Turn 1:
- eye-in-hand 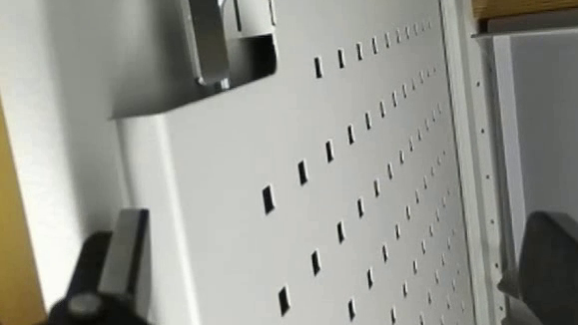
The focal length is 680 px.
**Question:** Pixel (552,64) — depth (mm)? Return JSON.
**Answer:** {"estimate_mm": 625}

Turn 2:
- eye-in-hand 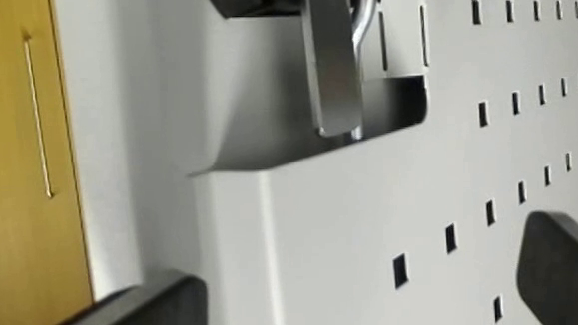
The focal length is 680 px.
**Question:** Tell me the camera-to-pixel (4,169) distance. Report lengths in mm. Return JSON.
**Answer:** {"estimate_mm": 2822}

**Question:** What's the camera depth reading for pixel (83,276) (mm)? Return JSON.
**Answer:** {"estimate_mm": 2903}

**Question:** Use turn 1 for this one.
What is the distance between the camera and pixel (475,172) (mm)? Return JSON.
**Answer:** {"estimate_mm": 777}

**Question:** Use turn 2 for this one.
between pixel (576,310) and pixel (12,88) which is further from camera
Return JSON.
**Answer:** {"estimate": "pixel (12,88)"}

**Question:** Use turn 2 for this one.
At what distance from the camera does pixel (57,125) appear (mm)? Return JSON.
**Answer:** {"estimate_mm": 2796}

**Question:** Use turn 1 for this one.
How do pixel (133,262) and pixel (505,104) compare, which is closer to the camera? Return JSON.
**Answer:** {"estimate": "pixel (133,262)"}

